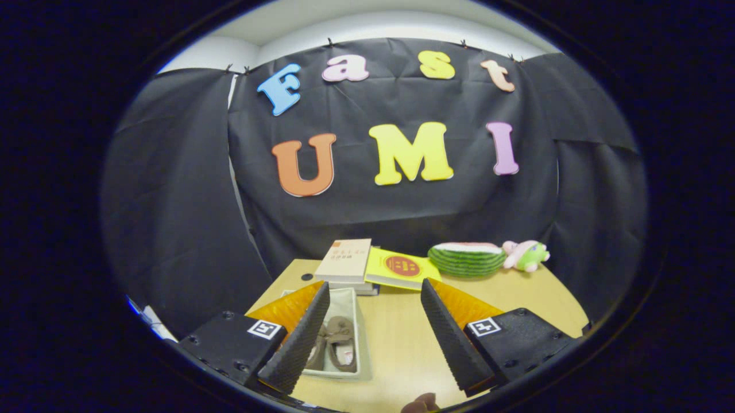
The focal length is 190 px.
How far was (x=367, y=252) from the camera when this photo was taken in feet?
2.27

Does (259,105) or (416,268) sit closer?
(416,268)

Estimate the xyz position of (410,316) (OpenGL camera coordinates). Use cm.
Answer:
(11.5, -37.3, -45.8)

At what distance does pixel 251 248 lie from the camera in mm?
918

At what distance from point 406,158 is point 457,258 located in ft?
1.74

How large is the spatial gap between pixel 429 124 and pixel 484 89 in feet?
1.45

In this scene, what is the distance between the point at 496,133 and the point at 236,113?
58.33 inches

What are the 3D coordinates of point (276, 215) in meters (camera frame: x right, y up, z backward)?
(-0.526, -0.038, -0.914)

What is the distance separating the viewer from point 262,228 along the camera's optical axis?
95.8 centimetres

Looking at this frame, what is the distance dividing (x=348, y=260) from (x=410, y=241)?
35.1 centimetres

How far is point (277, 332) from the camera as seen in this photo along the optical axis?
6.1cm

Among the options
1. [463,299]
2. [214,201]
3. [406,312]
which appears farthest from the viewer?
[214,201]

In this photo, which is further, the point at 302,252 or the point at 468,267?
the point at 302,252

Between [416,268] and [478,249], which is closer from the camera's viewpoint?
[478,249]

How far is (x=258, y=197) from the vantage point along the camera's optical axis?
895 millimetres

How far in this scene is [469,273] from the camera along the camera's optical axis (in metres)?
0.55

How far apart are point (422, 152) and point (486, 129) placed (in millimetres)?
375

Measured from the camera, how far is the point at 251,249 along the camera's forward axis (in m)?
0.91

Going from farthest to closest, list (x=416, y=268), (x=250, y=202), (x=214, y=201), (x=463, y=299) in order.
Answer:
(x=250, y=202) > (x=214, y=201) > (x=416, y=268) > (x=463, y=299)

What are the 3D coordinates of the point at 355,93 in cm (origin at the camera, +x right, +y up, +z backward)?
(-8.8, 66.4, -74.3)

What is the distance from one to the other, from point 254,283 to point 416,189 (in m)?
1.12

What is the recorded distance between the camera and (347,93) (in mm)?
746

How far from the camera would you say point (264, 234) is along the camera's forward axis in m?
0.97
